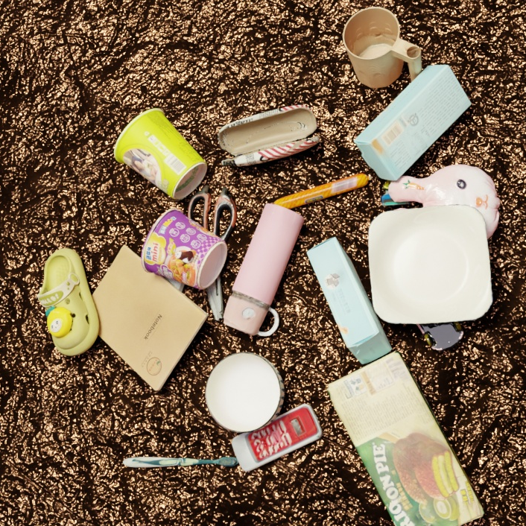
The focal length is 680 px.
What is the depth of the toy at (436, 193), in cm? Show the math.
Edges: (390, 182), (498, 223)
Real size across the view ≈ 16.9 cm
Size in the image = sqrt((498 - 390)^2 + (223 - 182)^2) = 116 px
Depth = focal length * real size / size in the image = 680 * 16.9 / 116 = 99.1 cm
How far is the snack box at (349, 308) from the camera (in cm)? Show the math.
Edges: (320, 243), (375, 360)
Real size across the view ≈ 18.6 cm
Size in the image = sqrt((375 - 320)^2 + (360 - 243)^2) = 129 px
Depth = focal length * real size / size in the image = 680 * 18.6 / 129 = 98.0 cm
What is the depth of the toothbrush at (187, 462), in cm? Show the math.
Edges: (122, 462), (238, 462)
Real size across the view ≈ 17.8 cm
Size in the image = 238 - 122 = 116 px
Depth = focal length * real size / size in the image = 680 * 17.8 / 116 = 104.3 cm
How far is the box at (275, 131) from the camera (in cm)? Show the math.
Edges: (220, 147), (316, 122)
Real size across the view ≈ 15.9 cm
Size in the image = sqrt((316 - 220)^2 + (147 - 122)^2) = 99 px
Depth = focal length * real size / size in the image = 680 * 15.9 / 99 = 109.2 cm
